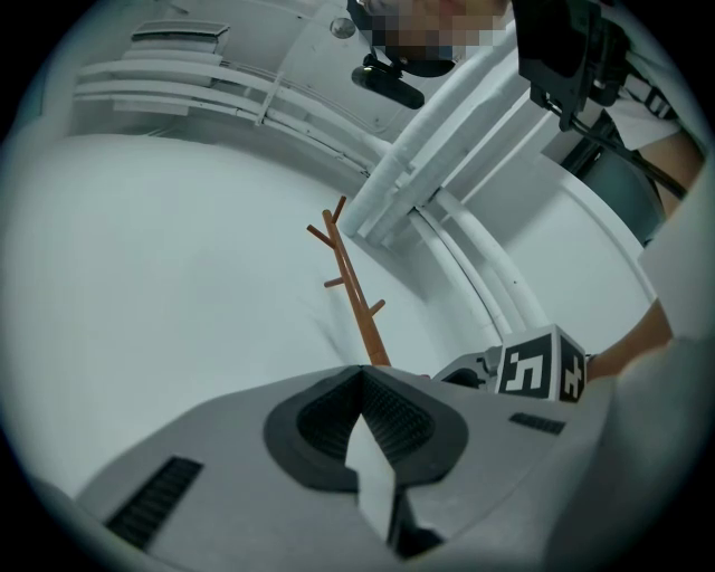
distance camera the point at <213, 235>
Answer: 458 mm
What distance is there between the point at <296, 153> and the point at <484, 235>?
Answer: 1648 mm
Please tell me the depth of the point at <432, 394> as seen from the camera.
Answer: 69 mm
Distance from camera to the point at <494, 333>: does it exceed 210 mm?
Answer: yes
